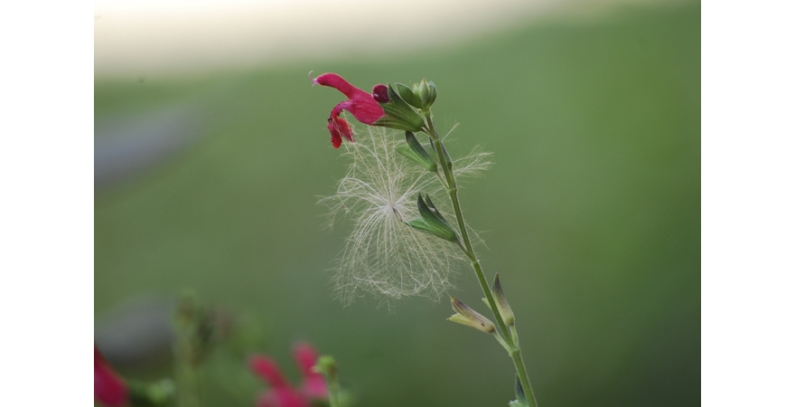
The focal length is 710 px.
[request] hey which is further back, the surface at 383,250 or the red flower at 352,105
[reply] Looks like the surface at 383,250.
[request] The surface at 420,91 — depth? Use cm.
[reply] Depth: 15.9 cm.
